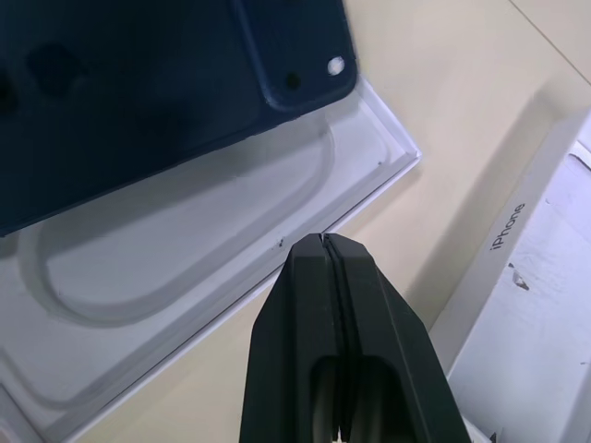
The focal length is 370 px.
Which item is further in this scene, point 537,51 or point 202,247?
point 537,51

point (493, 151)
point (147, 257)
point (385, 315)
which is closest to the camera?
point (385, 315)

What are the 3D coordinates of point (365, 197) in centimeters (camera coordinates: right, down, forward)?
(3.5, -1.1, 17.0)

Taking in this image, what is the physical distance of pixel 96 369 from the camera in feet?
0.413

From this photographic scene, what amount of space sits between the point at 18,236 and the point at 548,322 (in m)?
0.234

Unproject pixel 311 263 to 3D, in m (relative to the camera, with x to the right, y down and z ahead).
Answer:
(0.004, 0.009, 0.076)

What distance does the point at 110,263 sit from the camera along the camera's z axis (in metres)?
0.136

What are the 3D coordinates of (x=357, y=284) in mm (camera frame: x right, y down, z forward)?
(13, 12, 70)

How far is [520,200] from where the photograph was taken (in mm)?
192

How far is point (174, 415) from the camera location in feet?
0.423

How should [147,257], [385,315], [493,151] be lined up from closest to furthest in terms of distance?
1. [385,315]
2. [147,257]
3. [493,151]

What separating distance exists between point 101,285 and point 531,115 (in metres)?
0.242

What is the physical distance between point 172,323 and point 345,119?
0.120 meters

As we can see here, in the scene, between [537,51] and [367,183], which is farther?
[537,51]

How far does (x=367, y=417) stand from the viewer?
2.42 inches

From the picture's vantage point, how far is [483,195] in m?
0.191

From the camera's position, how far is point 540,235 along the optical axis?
0.190 meters

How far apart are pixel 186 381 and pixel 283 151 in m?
0.102

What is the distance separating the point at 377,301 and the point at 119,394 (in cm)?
10.4

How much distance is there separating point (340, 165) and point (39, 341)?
0.137 metres

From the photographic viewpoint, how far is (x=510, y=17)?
227 millimetres

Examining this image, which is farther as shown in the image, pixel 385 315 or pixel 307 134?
pixel 307 134

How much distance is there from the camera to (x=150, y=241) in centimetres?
14.2
